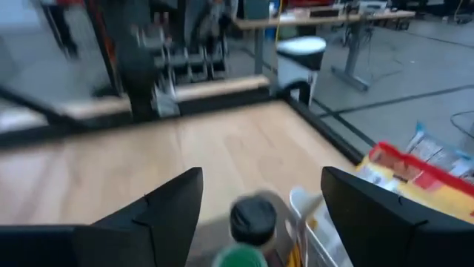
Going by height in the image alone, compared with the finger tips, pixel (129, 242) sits lower.
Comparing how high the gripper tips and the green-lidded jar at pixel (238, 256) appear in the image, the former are higher.
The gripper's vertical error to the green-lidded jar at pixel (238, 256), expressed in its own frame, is 11 cm down.
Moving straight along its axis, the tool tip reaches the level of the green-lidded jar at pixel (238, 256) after 6 cm.
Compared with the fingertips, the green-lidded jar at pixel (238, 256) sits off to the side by 1 cm left.
